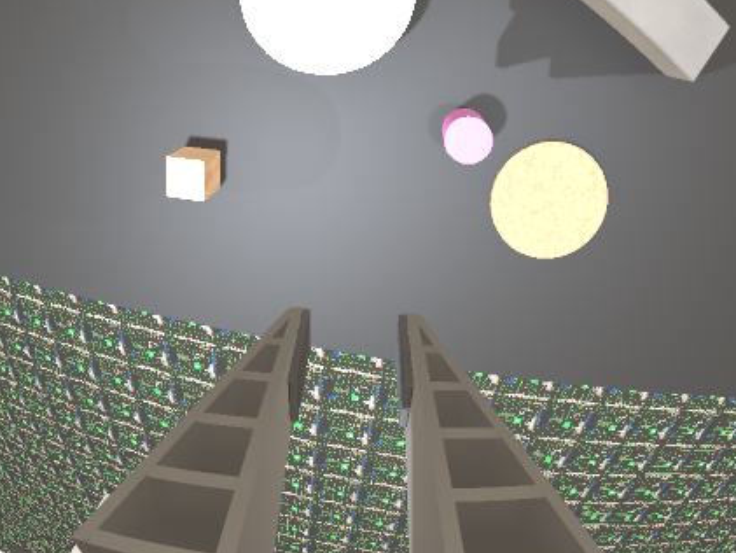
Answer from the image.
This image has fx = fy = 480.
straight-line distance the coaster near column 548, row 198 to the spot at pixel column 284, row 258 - 8.1 inches
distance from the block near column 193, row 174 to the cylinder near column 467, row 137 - 7.4 inches
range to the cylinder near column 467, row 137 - 11.0 inches
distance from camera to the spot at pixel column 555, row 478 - 64.7 inches
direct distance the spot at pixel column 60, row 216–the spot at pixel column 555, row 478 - 71.4 inches
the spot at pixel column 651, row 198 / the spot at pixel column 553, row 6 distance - 6.2 inches
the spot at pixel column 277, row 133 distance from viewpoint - 12.9 inches
